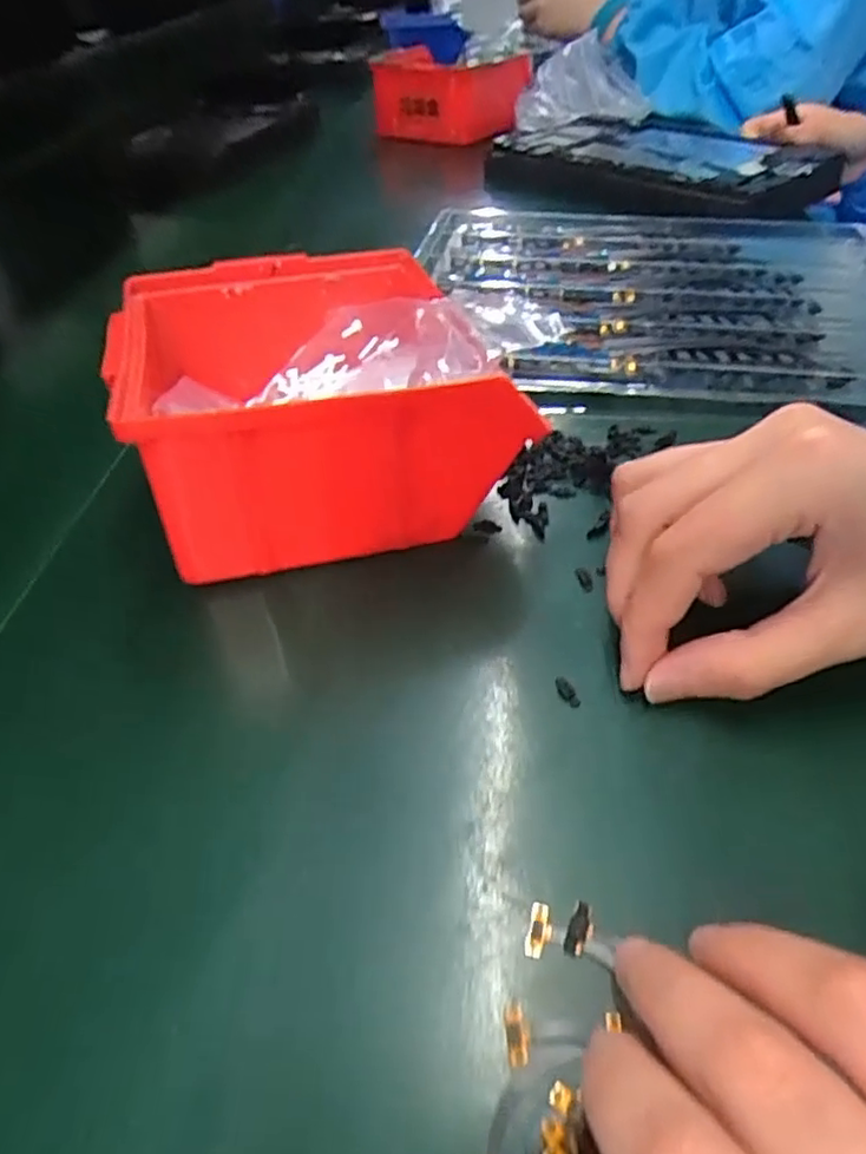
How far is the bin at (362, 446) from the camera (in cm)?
27.2
